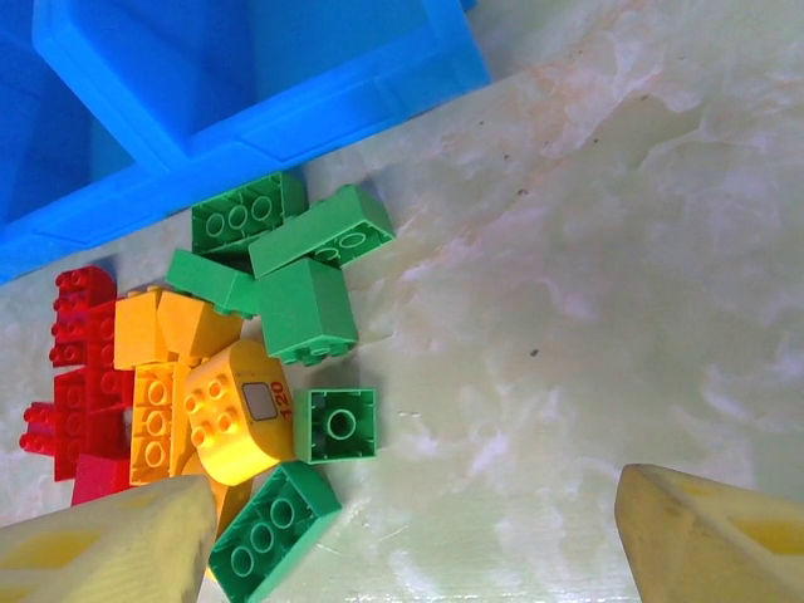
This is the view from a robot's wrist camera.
For reaching the green lego near (285,518), does the green brick near (333,420) go up or down in the picture?
=> Down.
Which way in the image, up or down, should the robot move the green lego near (285,518) to put it at the yellow brick near (235,392)?
=> Up.
Moving left or right — which one takes the gripper toward the green lego near (285,518)?
=> Left.
For the gripper to line itself up with the green brick near (333,420), does it need to move left or right?
=> Left.
Which horizontal direction, as seen in the wrist camera image, should the yellow brick near (235,392) be moved so it's aligned with the gripper?
=> Right.
Does the gripper undershoot the green brick near (333,420) with its fingertips when it advances 70mm in its pointing direction? Write 1 for yes and 0 for no.
=> 1
